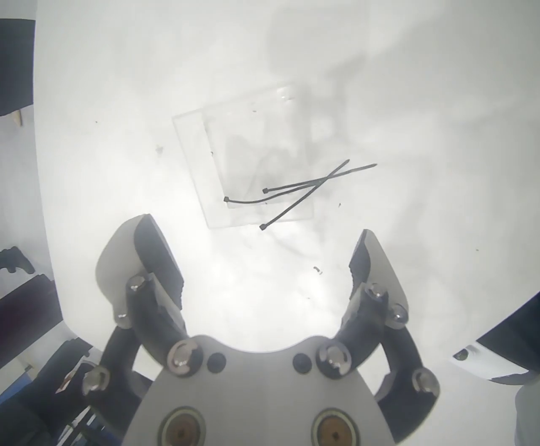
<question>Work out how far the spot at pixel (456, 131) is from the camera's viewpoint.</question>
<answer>about 141mm</answer>
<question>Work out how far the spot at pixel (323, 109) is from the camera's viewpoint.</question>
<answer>about 157mm</answer>
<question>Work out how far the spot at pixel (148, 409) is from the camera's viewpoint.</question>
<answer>about 48mm</answer>
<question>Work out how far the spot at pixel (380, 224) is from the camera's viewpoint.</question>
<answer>about 183mm</answer>
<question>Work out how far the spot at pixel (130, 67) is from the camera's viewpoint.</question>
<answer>about 175mm</answer>
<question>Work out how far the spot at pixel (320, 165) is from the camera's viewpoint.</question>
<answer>about 175mm</answer>
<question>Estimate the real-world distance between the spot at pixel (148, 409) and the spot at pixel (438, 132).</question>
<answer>about 222mm</answer>
